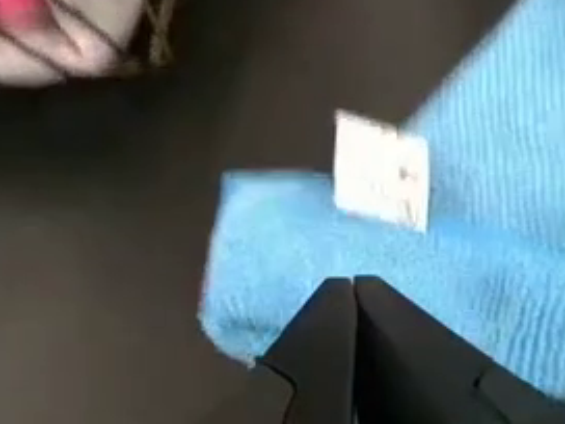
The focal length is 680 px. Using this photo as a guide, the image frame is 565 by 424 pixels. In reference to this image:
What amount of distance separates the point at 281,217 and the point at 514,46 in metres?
0.068

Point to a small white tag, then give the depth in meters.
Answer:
[383, 169], 0.151 meters

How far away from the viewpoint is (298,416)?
63 millimetres

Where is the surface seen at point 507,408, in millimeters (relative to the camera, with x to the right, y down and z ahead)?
(21, 19, 64)

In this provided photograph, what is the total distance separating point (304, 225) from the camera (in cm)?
15.0

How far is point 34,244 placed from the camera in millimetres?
196

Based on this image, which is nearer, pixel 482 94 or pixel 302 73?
pixel 482 94

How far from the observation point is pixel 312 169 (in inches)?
6.86

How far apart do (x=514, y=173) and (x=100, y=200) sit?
4.49 inches

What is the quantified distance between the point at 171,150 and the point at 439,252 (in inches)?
3.48

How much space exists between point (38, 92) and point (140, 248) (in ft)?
0.258

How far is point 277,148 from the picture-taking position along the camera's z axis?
0.182 meters

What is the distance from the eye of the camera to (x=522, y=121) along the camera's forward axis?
14.8 centimetres

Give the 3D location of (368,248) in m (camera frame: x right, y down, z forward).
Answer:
(0.018, 0.008, 0.143)

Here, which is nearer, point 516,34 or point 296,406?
point 296,406

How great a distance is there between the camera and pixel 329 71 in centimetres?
18.7

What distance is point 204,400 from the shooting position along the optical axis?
6.17 inches

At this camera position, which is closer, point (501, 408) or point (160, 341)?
point (501, 408)
